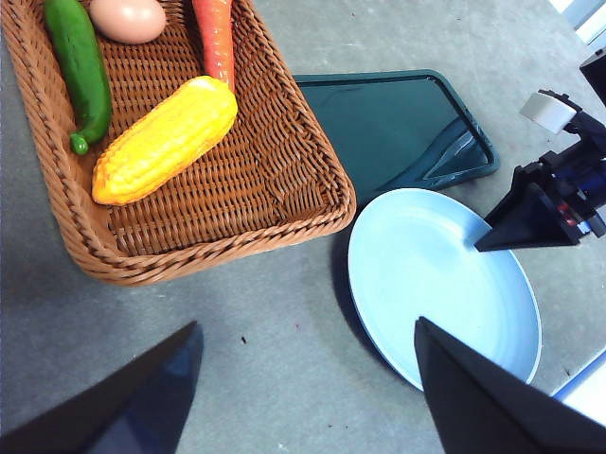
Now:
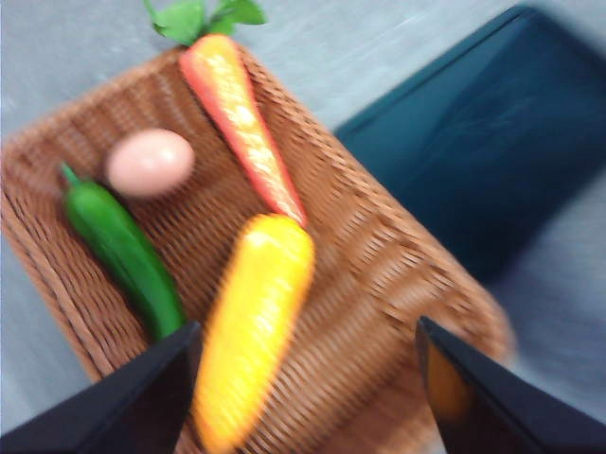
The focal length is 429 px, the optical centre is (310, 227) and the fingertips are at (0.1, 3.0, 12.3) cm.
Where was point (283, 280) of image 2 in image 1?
[211, 107]
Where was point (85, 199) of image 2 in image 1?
[64, 1]
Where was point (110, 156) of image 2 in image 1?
out of view
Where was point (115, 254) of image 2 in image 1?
[73, 48]
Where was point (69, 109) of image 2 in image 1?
out of view
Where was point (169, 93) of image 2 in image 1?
out of view
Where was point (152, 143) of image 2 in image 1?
out of view
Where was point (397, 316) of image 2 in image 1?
[278, 196]
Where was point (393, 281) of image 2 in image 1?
[285, 167]
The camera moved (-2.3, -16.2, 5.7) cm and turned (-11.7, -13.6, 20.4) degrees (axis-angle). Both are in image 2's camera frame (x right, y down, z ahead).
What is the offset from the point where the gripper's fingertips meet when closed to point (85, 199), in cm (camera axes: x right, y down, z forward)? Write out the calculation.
Same point in image 1: (64, 1)
Lens distortion: small
Without the rotation = (64, 1) rotated by (11.7, 13.6, -20.4) degrees = (91, 1)
Disparity in y = 1 - 199 = -198 px
Pixels from centre = 1 - 227 = -226 px
Depth = (focal length * move down - pixels from centre * move ahead) / disparity = (429 * (-16.2) - (-226) * 5.7) / (-198) = (-6949.8 - (-1288.2)) / (-198) = -5661.6 / (-198) = 28.6 cm
Right of the camera ~ -14.8 cm
Down from the camera ~ -1.9 cm
From the fingertips = (right, down, depth) - fingertips = (-14.8, -1.9, 28.6) - (0.1, 3.0, 12.3) = (-14.9, -4.9, 16.3) cm
Between the fingers? no
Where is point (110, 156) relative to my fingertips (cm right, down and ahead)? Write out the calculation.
Same point in image 1: out of view, so can't triangulate
Estimated depth ~ 31.1 cm
Right of the camera = (x - centre x) * depth / focal length = (110 - 310) * 31.1 / 429 = -14.5 cm
Down from the camera = (y - centre y) * depth / focal length = (156 - 227) * 31.1 / 429 = -5.1 cm
From the fingertips = (right, down, depth) - fingertips = (-14.5, -5.1, 31.1) - (0.1, 3.0, 12.3) = (-14.6, -8.1, 18.8) cm
Between the fingers? no
